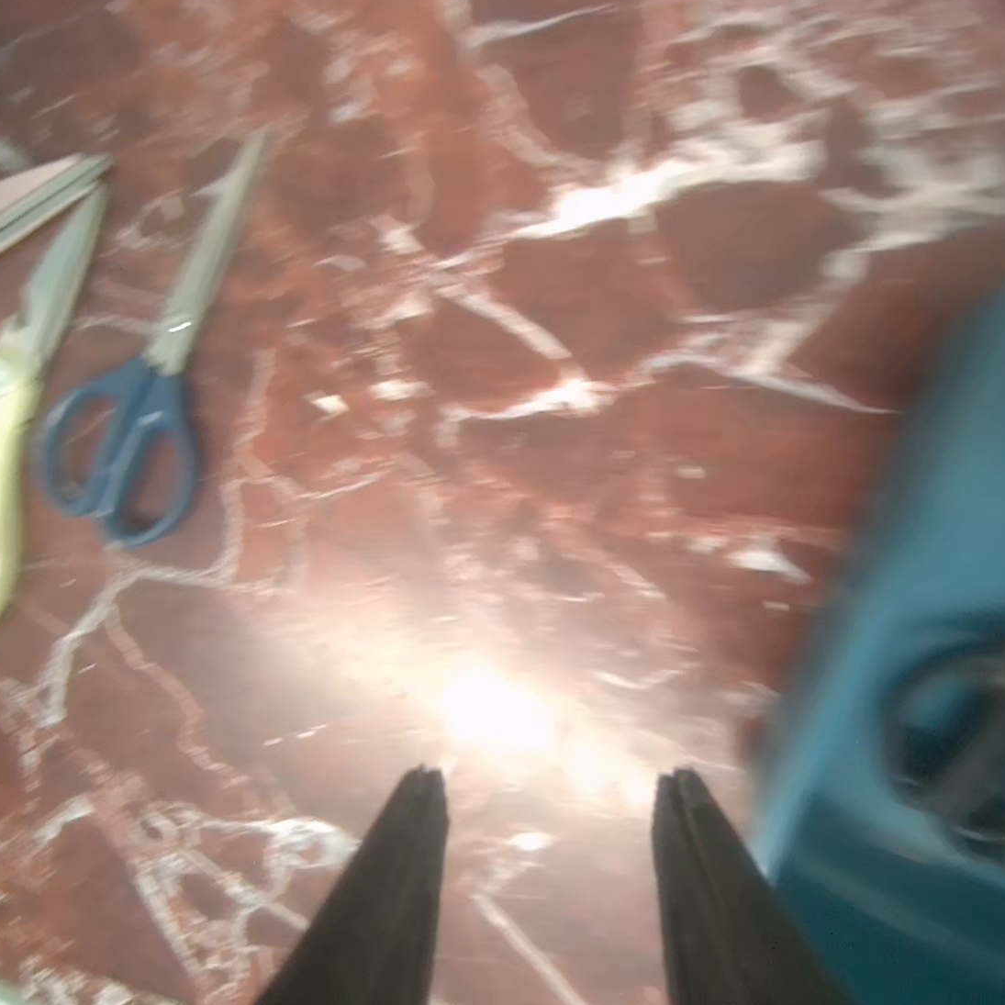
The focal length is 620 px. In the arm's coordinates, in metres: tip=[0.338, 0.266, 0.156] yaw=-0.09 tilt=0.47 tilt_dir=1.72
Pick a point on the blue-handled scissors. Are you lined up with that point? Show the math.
Blue-handled scissors: pixel (141, 390)
Spot straight below the gripper: (594, 585)
Error right in the image ≈ -0.184 m
Error up in the image ≈ 0.070 m
Image right, in the arm's axes = (cos(yaw), sin(yaw)) = (cos(-0.09), sin(-0.09)) = (0.996, -0.090)
Image up, in the arm's axes = (-sin(yaw), cos(yaw)) = (0.090, 0.996)
Move = error right · image right + error up · image up = -0.184 · (0.996, -0.090) + 0.070 · (0.090, 0.996) = (-0.177, 0.086) m
New position = tip + move = (0.338, 0.266) + (-0.177, 0.086) = (0.161, 0.352) m
Length of the move = √((-0.177)² + 0.086²) = 0.197 m
Lined up (within 0.02 m)? 0.197 ≥ 0.02, so no
